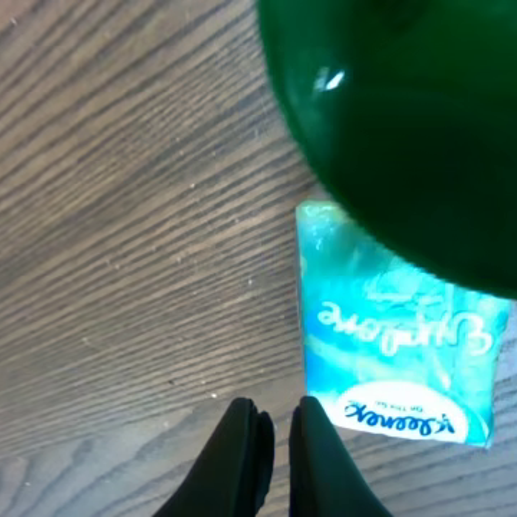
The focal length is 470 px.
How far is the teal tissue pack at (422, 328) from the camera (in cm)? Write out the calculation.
Physical size ≈ 5.0 cm
Opposite edges: (302, 310), (500, 340)
Size in the image = √((500 - 302)² + (340 - 310)²) = 200 px
Distance from the camera = focal length × physical size / size in the image = 470 × 5.0 / 200 = 11.8 cm
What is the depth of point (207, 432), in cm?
19.8
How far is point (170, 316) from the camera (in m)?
0.177
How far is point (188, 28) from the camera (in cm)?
13.0
